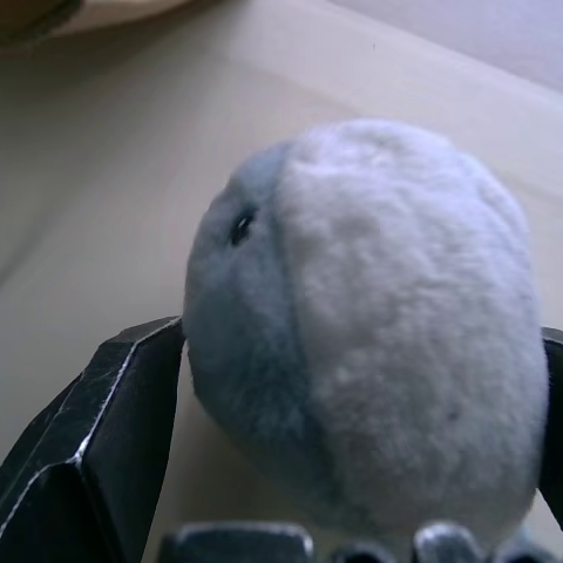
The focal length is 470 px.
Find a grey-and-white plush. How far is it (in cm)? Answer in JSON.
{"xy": [370, 317], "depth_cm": 6.4}
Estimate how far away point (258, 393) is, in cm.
7.0
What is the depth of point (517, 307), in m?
0.069
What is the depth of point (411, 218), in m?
0.068
